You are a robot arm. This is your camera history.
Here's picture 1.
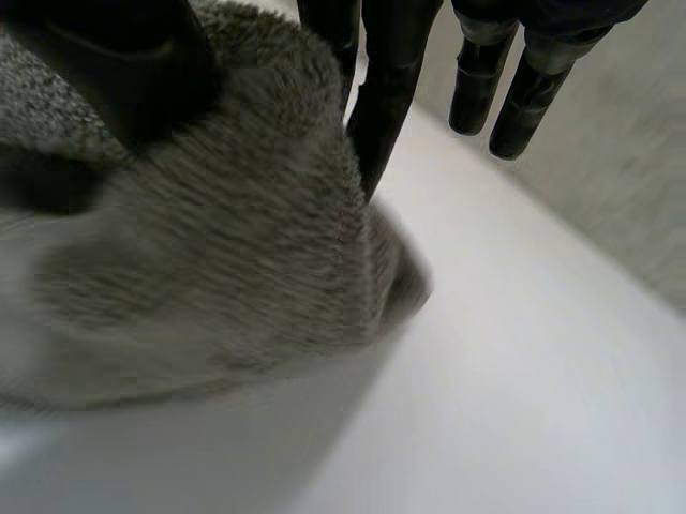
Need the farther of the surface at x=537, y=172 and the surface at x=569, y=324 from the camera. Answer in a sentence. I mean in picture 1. As for the surface at x=537, y=172 and the surface at x=569, y=324, the farther away is the surface at x=537, y=172.
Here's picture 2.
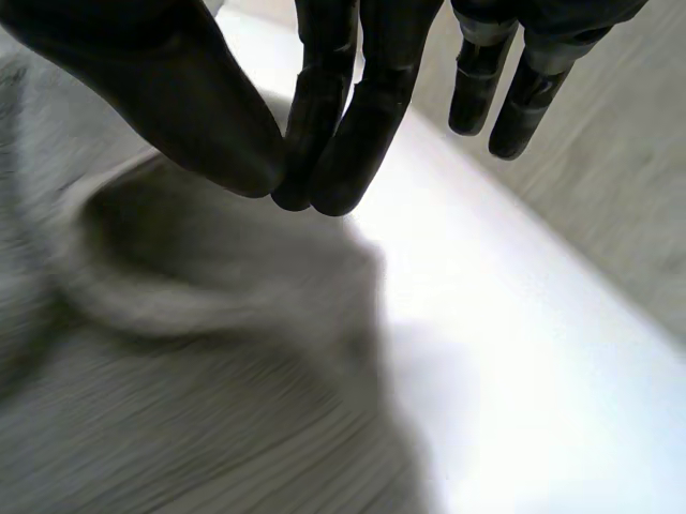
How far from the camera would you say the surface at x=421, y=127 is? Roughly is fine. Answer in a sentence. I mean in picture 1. In camera coordinates, the surface at x=421, y=127 has a depth of 572 millimetres.
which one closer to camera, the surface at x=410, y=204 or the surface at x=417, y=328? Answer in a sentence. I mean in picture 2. Out of the surface at x=410, y=204 and the surface at x=417, y=328, closest to the camera is the surface at x=417, y=328.
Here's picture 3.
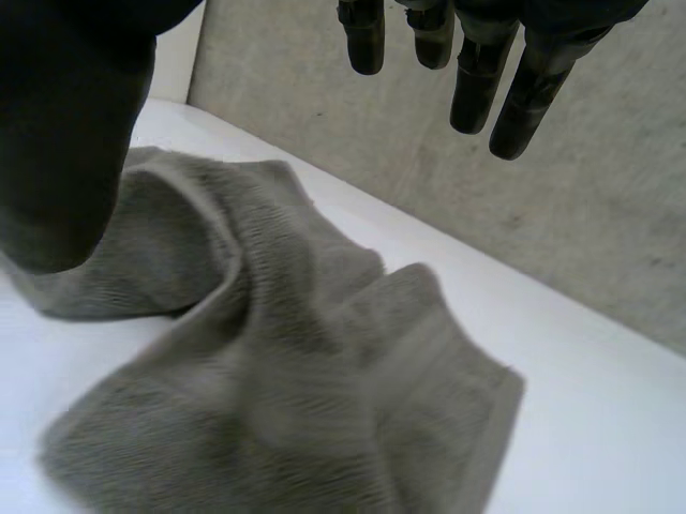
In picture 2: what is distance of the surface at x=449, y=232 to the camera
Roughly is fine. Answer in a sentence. Looking through the camera, the surface at x=449, y=232 is about 465 millimetres away.
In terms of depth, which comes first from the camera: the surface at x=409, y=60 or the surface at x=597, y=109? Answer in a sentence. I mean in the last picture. Comparing the surface at x=409, y=60 with the surface at x=597, y=109, the nearer to the camera is the surface at x=597, y=109.
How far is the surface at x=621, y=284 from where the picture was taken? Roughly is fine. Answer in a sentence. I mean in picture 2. The distance from the camera to the surface at x=621, y=284 comes out to 564 millimetres.
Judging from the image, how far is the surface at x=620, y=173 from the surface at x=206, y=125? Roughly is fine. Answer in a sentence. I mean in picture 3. A string stretched from the surface at x=620, y=173 to the surface at x=206, y=125 would measure 743 millimetres.
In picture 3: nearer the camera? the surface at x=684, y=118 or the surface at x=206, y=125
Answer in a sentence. Weighing the surface at x=684, y=118 against the surface at x=206, y=125 for camera distance, the nearer is the surface at x=684, y=118.
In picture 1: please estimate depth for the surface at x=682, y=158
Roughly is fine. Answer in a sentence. The surface at x=682, y=158 sits 494 millimetres from the camera.
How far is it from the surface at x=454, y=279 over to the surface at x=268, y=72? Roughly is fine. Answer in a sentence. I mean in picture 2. A string stretched from the surface at x=454, y=279 to the surface at x=268, y=72 would measure 450 millimetres.
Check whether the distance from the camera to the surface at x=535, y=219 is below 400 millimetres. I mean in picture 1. nope
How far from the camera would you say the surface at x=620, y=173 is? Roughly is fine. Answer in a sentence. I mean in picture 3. Looking through the camera, the surface at x=620, y=173 is about 609 millimetres away.
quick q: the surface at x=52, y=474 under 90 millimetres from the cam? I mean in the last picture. nope
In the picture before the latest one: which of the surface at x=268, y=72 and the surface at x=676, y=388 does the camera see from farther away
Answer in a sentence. Seen from the camera, of the surface at x=268, y=72 and the surface at x=676, y=388 the further one is the surface at x=268, y=72.
